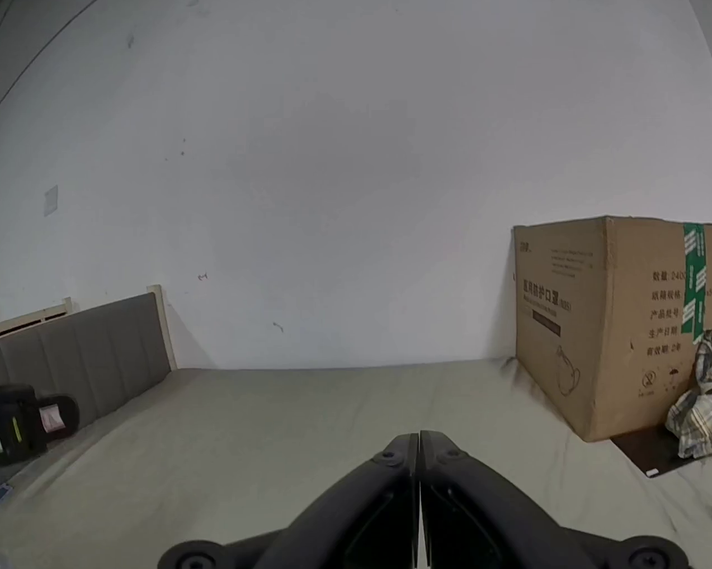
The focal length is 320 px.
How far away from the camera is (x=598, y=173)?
0.934 meters

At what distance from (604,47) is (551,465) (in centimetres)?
160.4

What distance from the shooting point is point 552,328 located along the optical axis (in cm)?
74.0

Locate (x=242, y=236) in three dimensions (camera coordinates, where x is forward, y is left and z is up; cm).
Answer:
(122.7, 45.7, 18.9)

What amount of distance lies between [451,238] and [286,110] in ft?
2.682

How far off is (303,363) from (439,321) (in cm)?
56.0

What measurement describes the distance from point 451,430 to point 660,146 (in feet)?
4.736

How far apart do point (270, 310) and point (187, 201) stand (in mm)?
608

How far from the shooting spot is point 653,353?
1.483 feet

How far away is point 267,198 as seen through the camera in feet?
3.899

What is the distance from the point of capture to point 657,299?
1.442ft

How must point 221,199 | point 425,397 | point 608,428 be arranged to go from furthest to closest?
point 221,199
point 425,397
point 608,428

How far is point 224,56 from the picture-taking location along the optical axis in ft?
3.774

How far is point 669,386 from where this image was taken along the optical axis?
17.56 inches

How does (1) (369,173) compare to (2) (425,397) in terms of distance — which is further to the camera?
(1) (369,173)

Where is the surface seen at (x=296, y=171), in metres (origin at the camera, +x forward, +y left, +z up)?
(1.155, 0.235, 0.420)

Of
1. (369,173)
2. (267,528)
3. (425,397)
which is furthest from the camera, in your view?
(369,173)

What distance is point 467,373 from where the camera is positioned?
0.992 metres

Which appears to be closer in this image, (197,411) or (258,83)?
(197,411)

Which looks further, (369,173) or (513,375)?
(369,173)

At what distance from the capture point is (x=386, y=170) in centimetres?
109.6

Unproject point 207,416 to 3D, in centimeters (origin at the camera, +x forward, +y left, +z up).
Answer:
(87.3, 47.3, -38.9)

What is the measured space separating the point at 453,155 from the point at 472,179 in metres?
0.113
